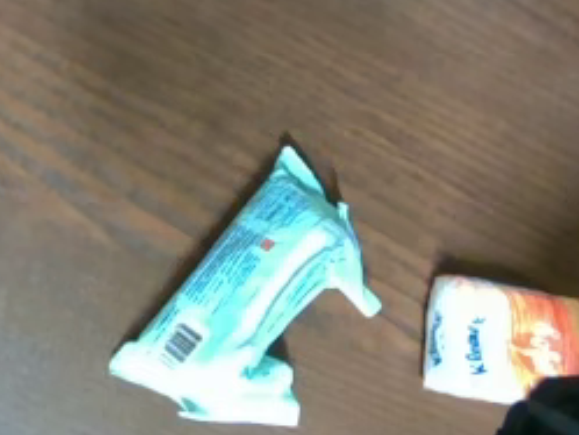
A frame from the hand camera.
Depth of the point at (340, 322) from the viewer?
14.8 inches
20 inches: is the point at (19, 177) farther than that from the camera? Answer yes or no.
no
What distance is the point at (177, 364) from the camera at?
12.5 inches
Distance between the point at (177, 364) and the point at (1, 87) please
5.8 inches
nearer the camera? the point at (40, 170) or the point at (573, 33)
the point at (40, 170)
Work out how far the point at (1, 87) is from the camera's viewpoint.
12.7 inches
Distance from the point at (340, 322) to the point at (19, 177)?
6.5 inches
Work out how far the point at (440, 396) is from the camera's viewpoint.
15.4 inches
